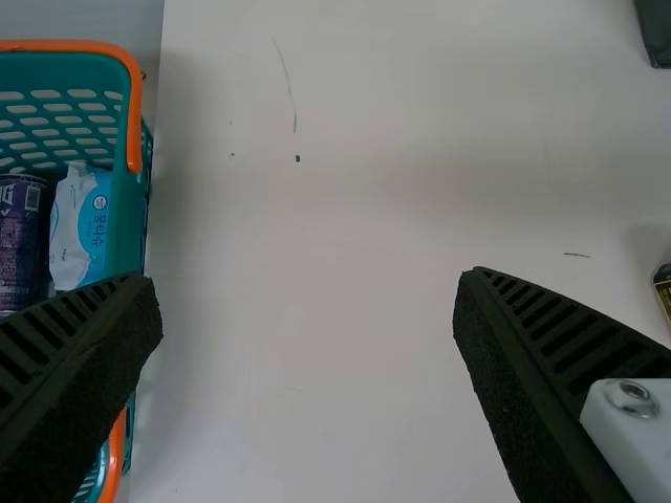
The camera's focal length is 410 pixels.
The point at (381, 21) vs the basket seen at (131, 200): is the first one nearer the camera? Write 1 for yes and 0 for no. 0
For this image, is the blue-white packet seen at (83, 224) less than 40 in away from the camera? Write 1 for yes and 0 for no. 1
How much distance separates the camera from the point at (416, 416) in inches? 12.2 in.
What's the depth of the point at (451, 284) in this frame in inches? 13.3 in.
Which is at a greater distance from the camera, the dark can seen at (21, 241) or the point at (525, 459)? The dark can seen at (21, 241).
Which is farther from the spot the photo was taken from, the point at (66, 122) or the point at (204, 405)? The point at (66, 122).
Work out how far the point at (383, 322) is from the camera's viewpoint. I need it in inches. 12.9 in.
